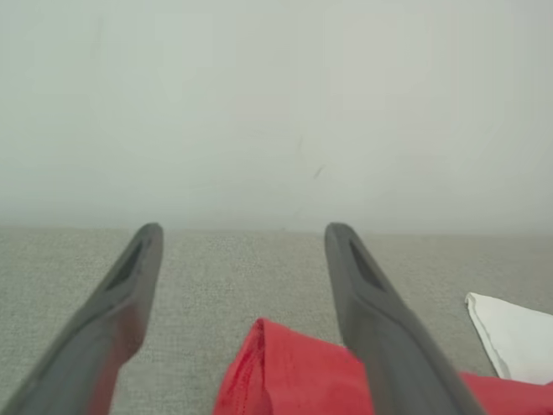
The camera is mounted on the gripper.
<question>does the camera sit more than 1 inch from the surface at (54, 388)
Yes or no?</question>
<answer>yes</answer>
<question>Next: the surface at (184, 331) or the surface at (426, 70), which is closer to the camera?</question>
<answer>the surface at (184, 331)</answer>
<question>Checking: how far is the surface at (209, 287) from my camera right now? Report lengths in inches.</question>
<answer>around 11.0 inches</answer>
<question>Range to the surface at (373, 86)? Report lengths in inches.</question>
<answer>around 19.9 inches</answer>
